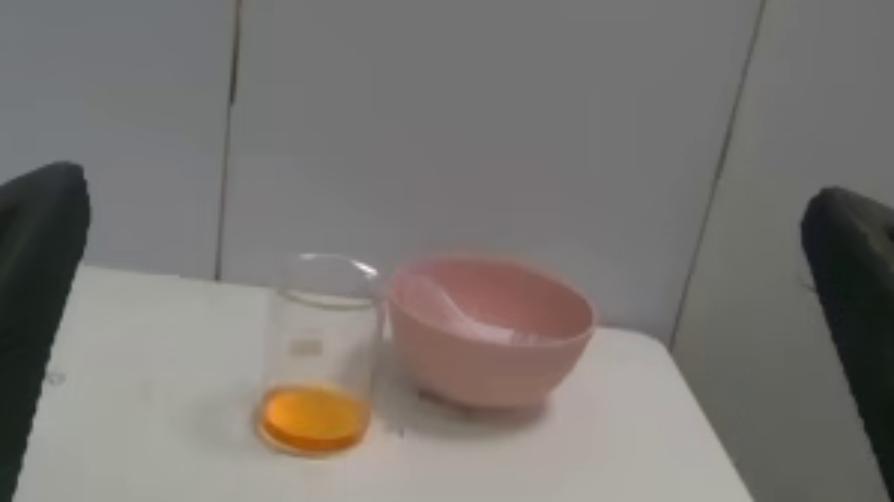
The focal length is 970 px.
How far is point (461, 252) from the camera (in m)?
0.82
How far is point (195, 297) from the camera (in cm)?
80.4
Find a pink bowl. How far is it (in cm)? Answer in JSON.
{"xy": [494, 369], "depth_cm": 63.4}
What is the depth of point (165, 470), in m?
0.58
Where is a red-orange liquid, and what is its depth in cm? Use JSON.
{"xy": [315, 419], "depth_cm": 62.0}
